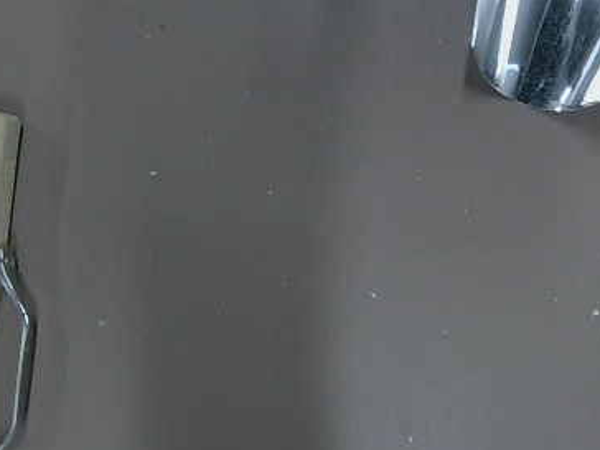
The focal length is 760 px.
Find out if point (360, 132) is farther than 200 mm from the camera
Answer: yes
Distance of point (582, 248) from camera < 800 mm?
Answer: yes
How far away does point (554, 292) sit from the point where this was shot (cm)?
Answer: 34.5
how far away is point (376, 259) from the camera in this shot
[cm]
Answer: 35.6
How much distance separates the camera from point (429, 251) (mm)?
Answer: 352
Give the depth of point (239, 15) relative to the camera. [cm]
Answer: 36.0
